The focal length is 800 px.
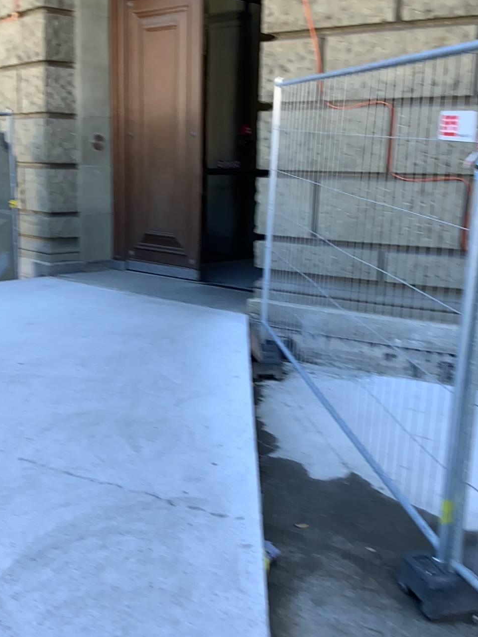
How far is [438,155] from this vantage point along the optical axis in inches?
116

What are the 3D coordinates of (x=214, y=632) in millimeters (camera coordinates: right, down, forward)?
(-79, 998, 2532)

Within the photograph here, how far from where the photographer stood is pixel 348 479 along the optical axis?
159 inches

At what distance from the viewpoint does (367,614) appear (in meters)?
2.84

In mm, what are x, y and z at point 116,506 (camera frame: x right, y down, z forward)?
(-510, 784, 3329)

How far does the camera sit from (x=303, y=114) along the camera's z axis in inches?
186

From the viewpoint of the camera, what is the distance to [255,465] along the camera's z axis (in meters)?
4.12

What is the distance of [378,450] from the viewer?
440 centimetres

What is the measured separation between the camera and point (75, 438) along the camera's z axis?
4.01m

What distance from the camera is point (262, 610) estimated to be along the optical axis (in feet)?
8.83

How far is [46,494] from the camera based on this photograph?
3.40 metres

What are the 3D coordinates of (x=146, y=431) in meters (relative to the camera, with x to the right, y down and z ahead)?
(-0.48, 0.59, 4.14)
